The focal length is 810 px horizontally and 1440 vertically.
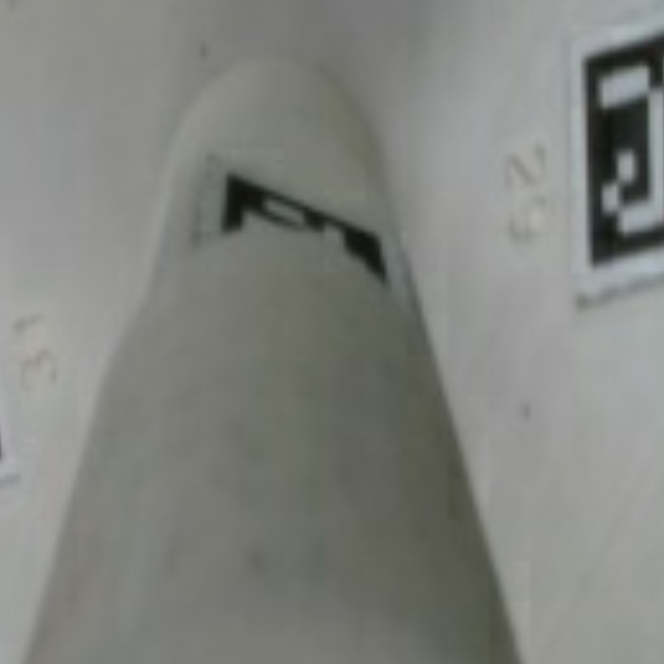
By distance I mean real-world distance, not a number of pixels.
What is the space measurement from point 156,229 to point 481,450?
0.200ft

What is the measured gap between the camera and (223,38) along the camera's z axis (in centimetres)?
13.1

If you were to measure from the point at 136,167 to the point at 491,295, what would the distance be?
0.202 ft

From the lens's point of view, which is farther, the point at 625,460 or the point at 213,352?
the point at 625,460

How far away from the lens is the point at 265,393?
0.059m

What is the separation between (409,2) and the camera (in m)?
0.132

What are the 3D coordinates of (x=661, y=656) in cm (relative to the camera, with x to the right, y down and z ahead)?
(6.0, 3.3, 15.6)

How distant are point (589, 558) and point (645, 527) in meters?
0.010

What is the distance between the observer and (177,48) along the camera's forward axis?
0.131 m

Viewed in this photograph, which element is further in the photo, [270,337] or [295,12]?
[295,12]

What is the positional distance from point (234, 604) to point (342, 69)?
93mm

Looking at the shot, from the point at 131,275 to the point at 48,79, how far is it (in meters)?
0.023

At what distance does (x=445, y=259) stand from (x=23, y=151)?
0.072m

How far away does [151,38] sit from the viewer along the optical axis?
5.16 inches

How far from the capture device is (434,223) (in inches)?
5.46

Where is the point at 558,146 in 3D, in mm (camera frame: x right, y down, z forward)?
(37, -17, 137)

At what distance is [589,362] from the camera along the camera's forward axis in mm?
145

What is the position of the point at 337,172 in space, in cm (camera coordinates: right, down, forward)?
(0.1, -1.3, 11.5)

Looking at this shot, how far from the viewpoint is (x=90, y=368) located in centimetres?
14.2

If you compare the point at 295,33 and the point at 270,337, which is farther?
the point at 295,33

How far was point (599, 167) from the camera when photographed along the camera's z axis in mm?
138
